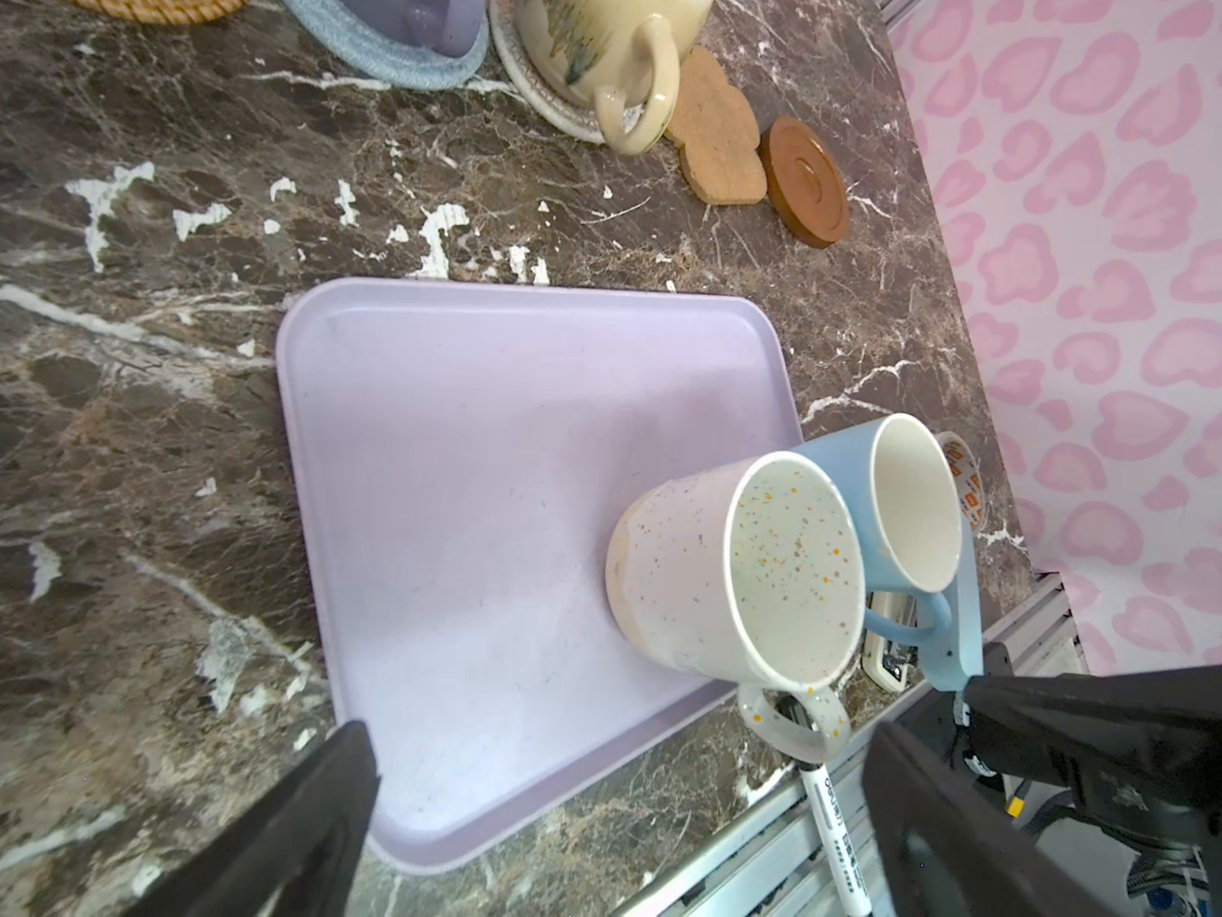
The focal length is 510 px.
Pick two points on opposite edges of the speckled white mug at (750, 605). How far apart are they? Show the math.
Physical span ≈ 9.8 cm
Endpoints: (702, 673), (836, 488)
Span in the image = √((836 - 702)² + (673 - 488)²) = 228 px
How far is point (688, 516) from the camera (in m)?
0.206
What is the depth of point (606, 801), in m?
0.246
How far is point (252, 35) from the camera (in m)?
0.224
